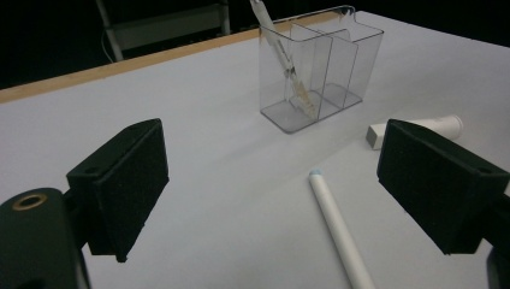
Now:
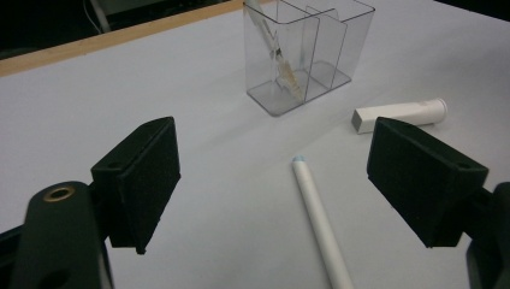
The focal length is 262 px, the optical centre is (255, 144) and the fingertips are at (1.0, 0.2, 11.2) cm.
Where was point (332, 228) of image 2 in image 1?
[354, 242]
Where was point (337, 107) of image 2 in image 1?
[350, 125]
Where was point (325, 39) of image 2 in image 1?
[337, 58]
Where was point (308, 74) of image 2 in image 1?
[320, 94]
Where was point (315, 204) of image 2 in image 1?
[335, 216]
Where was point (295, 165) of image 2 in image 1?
[312, 179]
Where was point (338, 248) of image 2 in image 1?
[362, 262]
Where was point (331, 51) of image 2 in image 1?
[343, 71]
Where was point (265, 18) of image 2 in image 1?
[279, 38]
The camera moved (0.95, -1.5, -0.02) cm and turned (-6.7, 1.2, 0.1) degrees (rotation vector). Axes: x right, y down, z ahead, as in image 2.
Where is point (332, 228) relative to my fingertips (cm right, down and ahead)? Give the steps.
Match in image 1: (354, 242)
Lens distortion: small
With the camera's turn undone = (354, 242) rotated by (6.7, -1.2, -0.1) degrees = (345, 208)
Parallax in y = 208 - 228 = -20 px
Pixels from centre = 208 - 144 = 64 px
Depth = (focal length × move down - pixels from centre × move ahead) / parallax = (262 × (-1.5) - 64 × (-0.02)) / (-20) = (-393 - (-1.28)) / (-20) = -391.72 / (-20) = 19.6 cm
Right of the camera = (x - centre x) × depth / focal length = (332 - 255) × 19.6 / 262 = 5.8 cm
Down from the camera = (y - centre y) × depth / focal length = (228 - 144) × 19.6 / 262 = 6.3 cm
From the fingertips = (right, down, depth) - fingertips = (5.8, 6.3, 19.6) - (1.0, 0.2, 11.2) = (4.8, 6.1, 8.4) cm
Would closing now pinch that exact spot? no
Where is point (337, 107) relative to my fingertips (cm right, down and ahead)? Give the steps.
Match in image 1: (350, 125)
Lens distortion: small
With the camera's turn undone = (350, 125) rotated by (6.7, -1.2, -0.1) degrees = (345, 94)
Parallax in y = 94 - 107 = -13 px
Pixels from centre = 94 - 144 = -50 px
Depth = (focal length × move down - pixels from centre × move ahead) / parallax = (262 × (-1.5) - (-50) × (-0.02)) / (-13) = (-393 - 1) / (-13) = -394 / (-13) = 30.3 cm
Right of the camera = (x - centre x) × depth / focal length = (337 - 255) × 30.3 / 262 = 9.5 cm
Down from the camera = (y - centre y) × depth / focal length = (107 - 144) × 30.3 / 262 = -4.3 cm
From the fingertips = (right, down, depth) - fingertips = (9.5, -4.3, 30.3) - (1.0, 0.2, 11.2) = (8.5, -4.5, 19.1) cm
Would closing now pinch that exact spot? no
